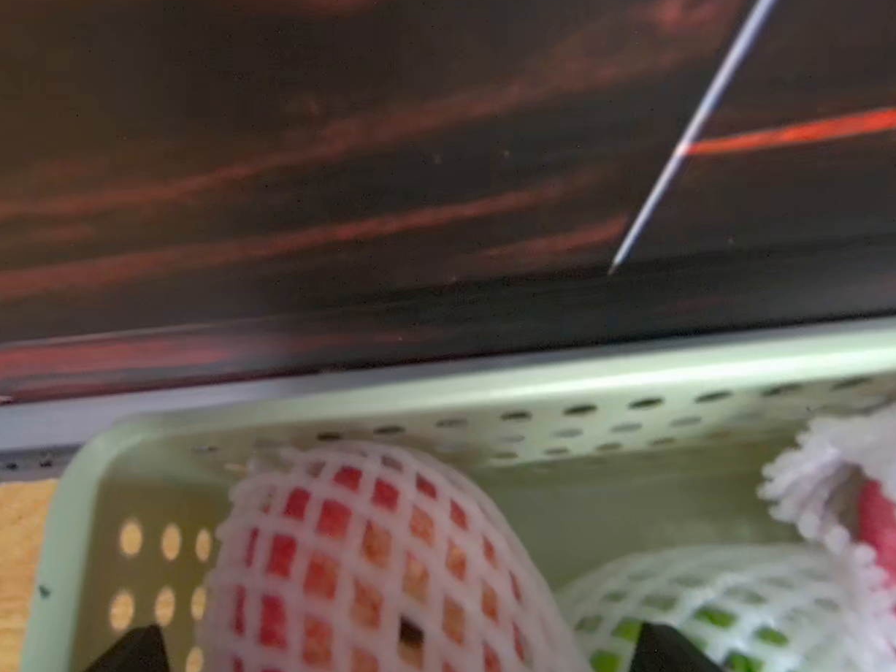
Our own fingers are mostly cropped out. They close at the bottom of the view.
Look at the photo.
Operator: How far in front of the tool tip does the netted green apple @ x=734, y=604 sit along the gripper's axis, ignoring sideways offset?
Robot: Approx. 13 millimetres
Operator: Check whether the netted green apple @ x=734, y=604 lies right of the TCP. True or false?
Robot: True
